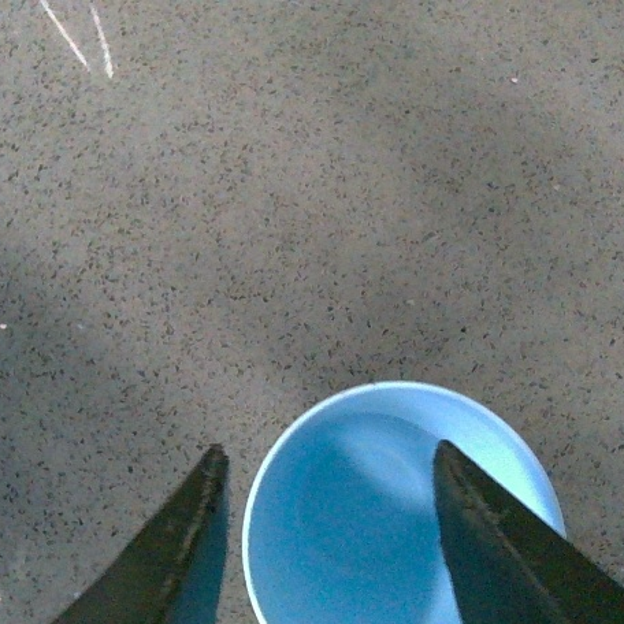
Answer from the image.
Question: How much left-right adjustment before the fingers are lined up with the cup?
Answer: Right 1.5 cm.

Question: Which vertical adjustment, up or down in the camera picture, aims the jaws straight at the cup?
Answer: Down.

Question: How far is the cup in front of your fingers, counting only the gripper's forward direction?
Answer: 5.4 cm.

